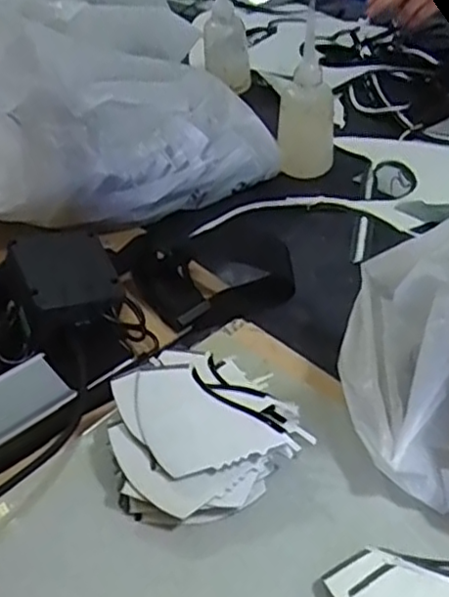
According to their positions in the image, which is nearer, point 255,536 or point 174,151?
point 255,536

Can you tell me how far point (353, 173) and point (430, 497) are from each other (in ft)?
1.476

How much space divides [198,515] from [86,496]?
7.0cm

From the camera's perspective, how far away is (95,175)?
0.598 metres

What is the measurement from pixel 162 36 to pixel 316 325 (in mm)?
542

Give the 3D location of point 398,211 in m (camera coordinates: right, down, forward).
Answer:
(0.182, -0.091, 0.664)

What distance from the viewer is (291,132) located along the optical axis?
0.707m

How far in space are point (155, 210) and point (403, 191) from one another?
271mm

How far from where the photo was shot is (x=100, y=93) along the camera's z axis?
2.048 feet

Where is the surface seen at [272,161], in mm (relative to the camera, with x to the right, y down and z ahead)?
(53, -151, 707)

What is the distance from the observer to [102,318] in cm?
50.1

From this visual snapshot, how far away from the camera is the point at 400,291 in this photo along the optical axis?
414mm

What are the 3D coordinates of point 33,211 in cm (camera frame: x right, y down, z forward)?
(-18.2, -8.3, 61.4)

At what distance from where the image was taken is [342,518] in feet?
1.200

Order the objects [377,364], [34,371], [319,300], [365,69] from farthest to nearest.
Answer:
[365,69], [319,300], [34,371], [377,364]

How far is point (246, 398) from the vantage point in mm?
396

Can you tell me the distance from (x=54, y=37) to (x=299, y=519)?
0.531 m

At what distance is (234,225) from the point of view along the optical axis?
25.04 inches

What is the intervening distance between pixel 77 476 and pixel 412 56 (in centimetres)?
75.2

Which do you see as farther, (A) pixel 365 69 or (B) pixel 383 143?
(A) pixel 365 69

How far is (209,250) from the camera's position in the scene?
614 millimetres

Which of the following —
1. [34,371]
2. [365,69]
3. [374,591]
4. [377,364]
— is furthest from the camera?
[365,69]

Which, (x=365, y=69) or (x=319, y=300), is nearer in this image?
(x=319, y=300)
